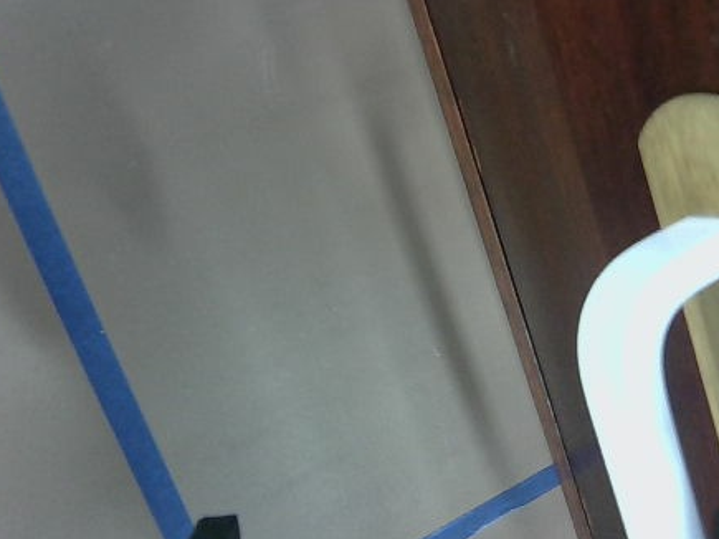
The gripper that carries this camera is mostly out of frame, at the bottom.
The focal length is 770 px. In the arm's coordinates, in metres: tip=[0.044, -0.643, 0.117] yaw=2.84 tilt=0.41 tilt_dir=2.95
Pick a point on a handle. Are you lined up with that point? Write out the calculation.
Handle: at (637, 402)
Where the gripper would land: (314, 400)
Gap right in the image ≈ 0.020 m
Gap up in the image ≈ 0.031 m
Image right, in the arm's axes = (cos(yaw), sin(yaw)) = (cos(2.84), sin(2.84)) = (-0.955, 0.297)
Image up, in the arm's axes = (-sin(yaw), cos(yaw)) = (-0.297, -0.955)
Move = gap right * image right + gap up * image up = 0.020 * (-0.955, 0.297) + 0.031 * (-0.297, -0.955) = (-0.028, -0.024) m
New position = tip + move = (0.044, -0.643) + (-0.028, -0.024) = (0.016, -0.667) m
Distance to move = sqrt((-0.028)^2 + (-0.024)^2) = 0.037 m
Lined up (within 0.02 m)? 0.037 >= 0.02, so no
